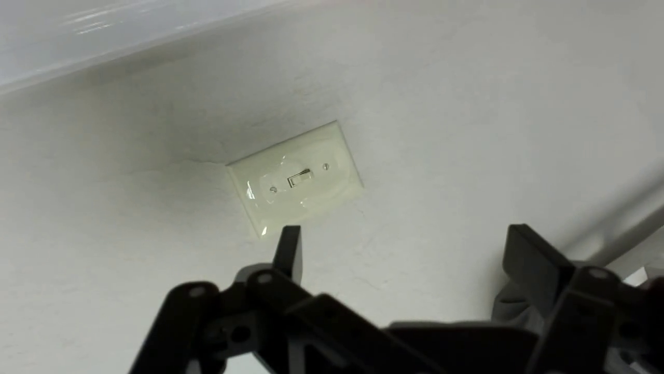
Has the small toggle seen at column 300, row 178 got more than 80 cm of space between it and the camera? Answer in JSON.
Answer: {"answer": false}
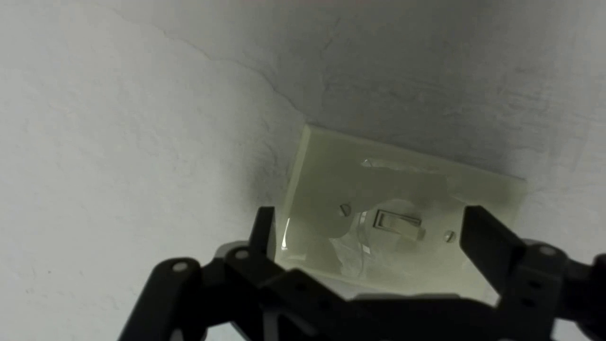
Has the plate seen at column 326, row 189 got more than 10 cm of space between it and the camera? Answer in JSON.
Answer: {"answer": true}
